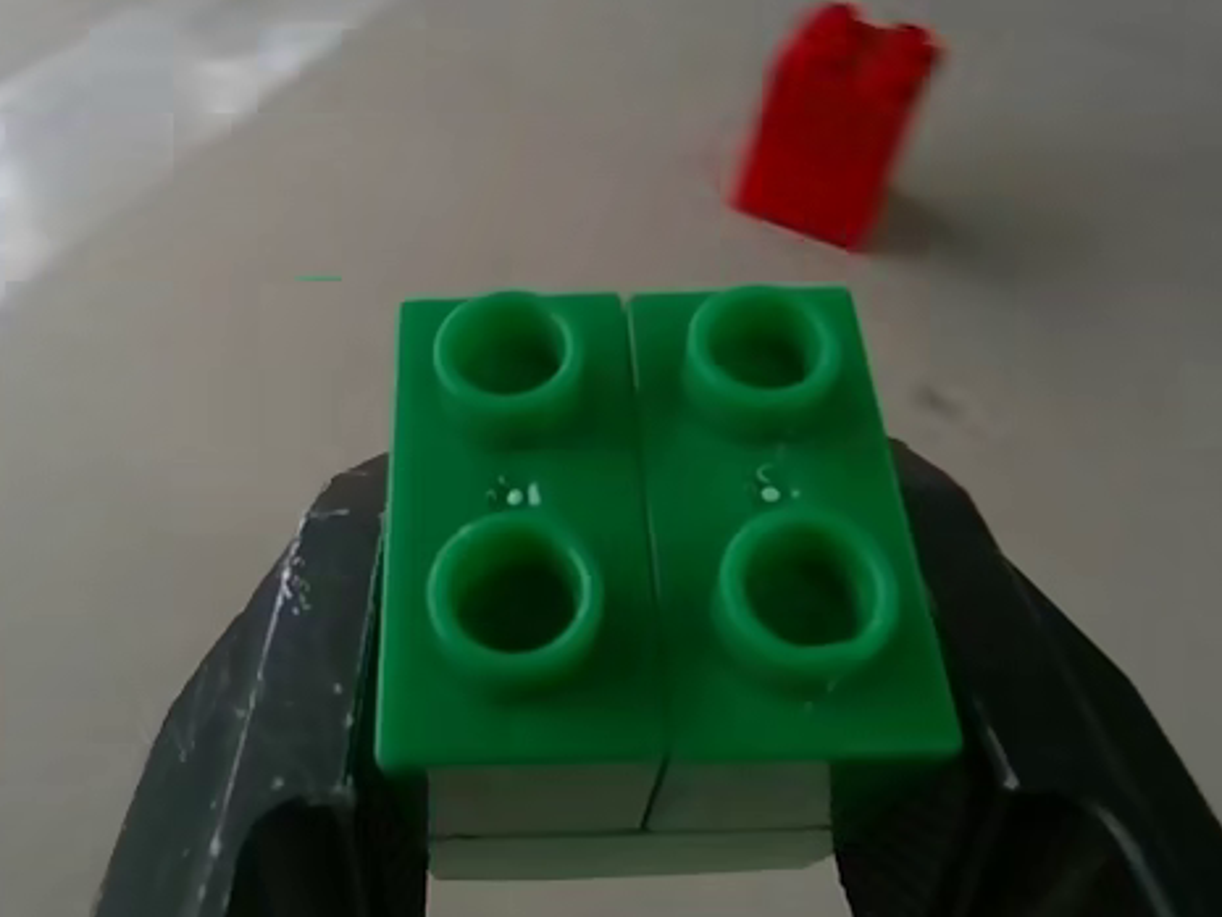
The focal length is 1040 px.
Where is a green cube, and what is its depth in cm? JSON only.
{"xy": [524, 697], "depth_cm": 6.2}
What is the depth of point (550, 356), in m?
0.076
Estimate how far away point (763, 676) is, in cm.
6.2
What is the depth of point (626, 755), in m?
0.061
